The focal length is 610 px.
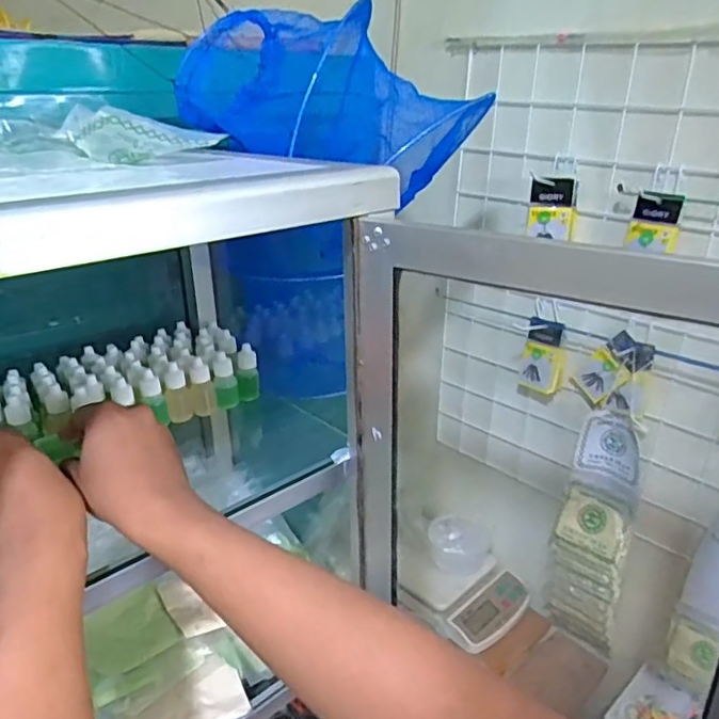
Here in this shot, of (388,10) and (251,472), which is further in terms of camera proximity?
(388,10)

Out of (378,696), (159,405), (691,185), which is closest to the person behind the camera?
(378,696)

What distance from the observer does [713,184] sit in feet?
2.08

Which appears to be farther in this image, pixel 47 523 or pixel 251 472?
pixel 251 472

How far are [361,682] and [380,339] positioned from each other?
215mm

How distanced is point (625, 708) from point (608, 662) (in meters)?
0.10

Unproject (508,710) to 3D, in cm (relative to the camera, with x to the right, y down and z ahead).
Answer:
(7.6, 17.9, 31.1)

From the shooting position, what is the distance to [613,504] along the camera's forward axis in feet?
2.62

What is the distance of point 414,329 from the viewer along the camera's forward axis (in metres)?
0.96

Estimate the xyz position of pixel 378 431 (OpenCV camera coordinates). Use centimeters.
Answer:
(1.4, 5.5, 46.6)

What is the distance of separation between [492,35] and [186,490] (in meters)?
0.65

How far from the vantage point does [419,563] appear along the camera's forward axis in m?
0.94

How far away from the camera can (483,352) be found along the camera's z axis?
0.89 m

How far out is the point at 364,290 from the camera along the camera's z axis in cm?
43.0

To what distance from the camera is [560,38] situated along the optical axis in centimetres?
69.2

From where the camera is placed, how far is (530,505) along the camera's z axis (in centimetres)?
90.3

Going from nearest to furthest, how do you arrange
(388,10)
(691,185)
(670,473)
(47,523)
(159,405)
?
(47,523) < (159,405) < (691,185) < (670,473) < (388,10)

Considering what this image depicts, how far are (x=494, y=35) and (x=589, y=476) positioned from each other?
571mm

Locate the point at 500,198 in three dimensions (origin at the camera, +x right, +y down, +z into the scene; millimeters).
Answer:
(185, -210, 802)

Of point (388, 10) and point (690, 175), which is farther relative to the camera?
point (388, 10)

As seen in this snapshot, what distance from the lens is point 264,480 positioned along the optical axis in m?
0.71

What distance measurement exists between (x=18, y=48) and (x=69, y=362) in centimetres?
28.2

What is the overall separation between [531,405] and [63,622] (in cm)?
66.8
